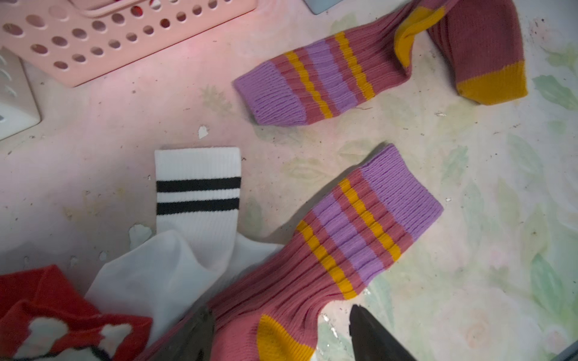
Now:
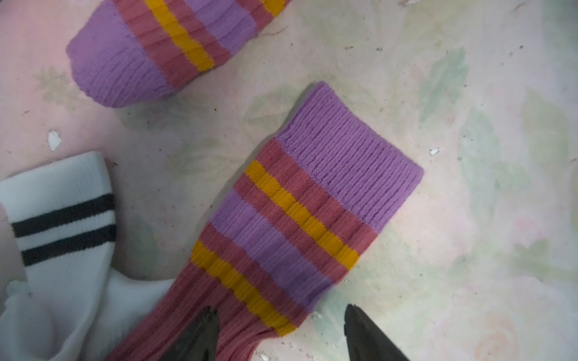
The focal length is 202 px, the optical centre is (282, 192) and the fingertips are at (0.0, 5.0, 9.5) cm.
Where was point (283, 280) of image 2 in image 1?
[353, 260]
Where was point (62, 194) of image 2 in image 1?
[204, 170]
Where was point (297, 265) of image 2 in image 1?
[364, 251]
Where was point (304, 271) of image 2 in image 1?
[368, 256]
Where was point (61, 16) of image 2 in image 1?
[229, 59]
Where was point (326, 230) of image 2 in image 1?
[384, 232]
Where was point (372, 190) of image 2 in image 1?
[414, 213]
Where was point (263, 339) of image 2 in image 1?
[332, 300]
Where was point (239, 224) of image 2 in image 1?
[330, 216]
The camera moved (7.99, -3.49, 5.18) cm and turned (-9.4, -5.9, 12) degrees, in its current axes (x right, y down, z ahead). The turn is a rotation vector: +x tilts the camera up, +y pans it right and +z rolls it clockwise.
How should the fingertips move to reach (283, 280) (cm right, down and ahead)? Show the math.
In image 1: (353, 260)
Lens distortion: small
Corrected for the turn = (353, 260) rotated by (9.4, 5.9, -12) degrees = (384, 209)
Shift in x = 384 - 283 = 101 px
Pixels from centre = 384 - 282 = 102 px
Depth = (focal length * move right - pixels from centre * move ahead) / shift = (202 * 7.99 - 102 * 5.18) / 101 = (1613.98 - 528.36) / 101 = 1085.62 / 101 = 10.7 cm
Right of the camera ≈ 0.1 cm
Down from the camera ≈ 4.3 cm
From the fingertips = (right, down, depth) - fingertips = (0.1, 4.3, 10.7) - (0.0, 5.0, 9.5) = (0.1, -0.7, 1.2) cm
Between the fingers? maybe
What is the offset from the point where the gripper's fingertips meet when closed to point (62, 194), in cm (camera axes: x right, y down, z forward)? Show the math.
In image 1: (204, 170)
Lens distortion: small
Corrected for the turn = (204, 170) rotated by (9.4, 5.9, -12) degrees = (219, 152)
Shift in x = 219 - 62 = 157 px
Pixels from centre = 219 - 282 = -63 px
Depth = (focal length * move right - pixels from centre * move ahead) / shift = (202 * 7.99 - (-63) * 5.18) / 157 = (1613.98 - (-326.34)) / 157 = 1940.32 / 157 = 12.4 cm
Right of the camera = (x - centre x) * depth / focal length = (62 - 282) * 12.4 / 202 = -13.5 cm
Down from the camera = (y - centre y) * depth / focal length = (194 - 192) * 12.4 / 202 = 0.1 cm
From the fingertips = (right, down, depth) - fingertips = (-13.5, 0.1, 12.4) - (0.0, 5.0, 9.5) = (-13.5, -4.9, 2.9) cm
Between the fingers? no
